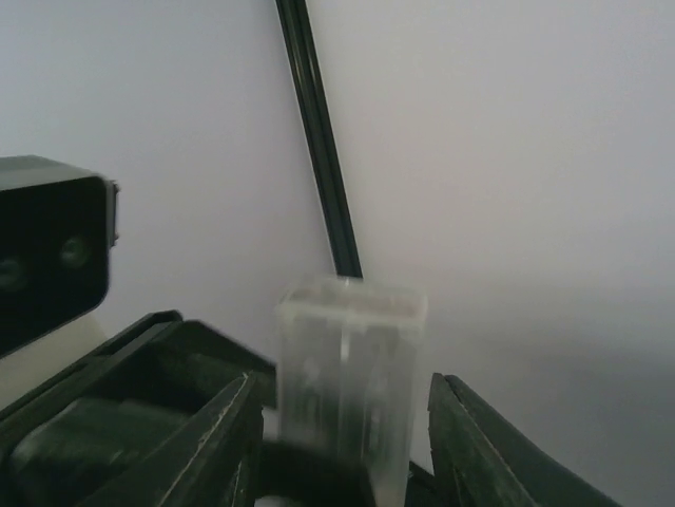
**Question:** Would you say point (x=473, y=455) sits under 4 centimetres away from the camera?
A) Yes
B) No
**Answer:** B

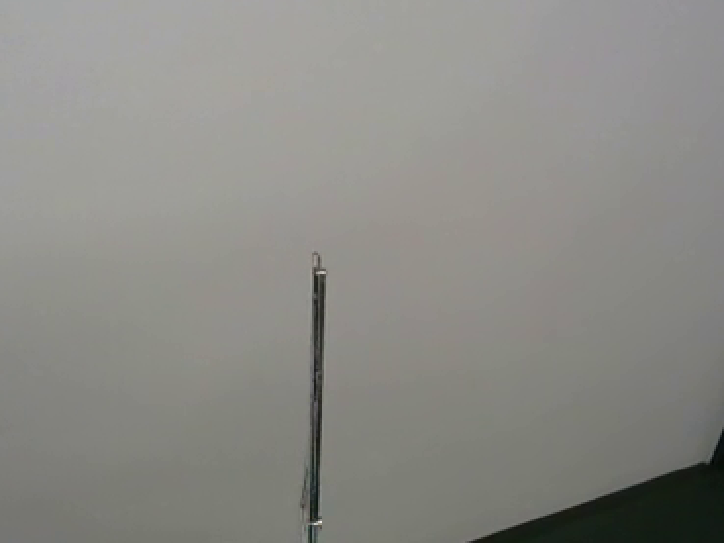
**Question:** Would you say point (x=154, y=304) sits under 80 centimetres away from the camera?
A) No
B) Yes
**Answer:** B

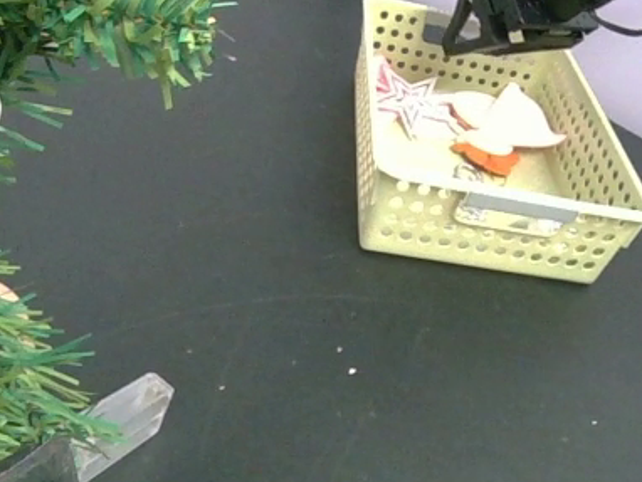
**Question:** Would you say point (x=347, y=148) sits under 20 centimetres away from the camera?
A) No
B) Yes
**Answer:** A

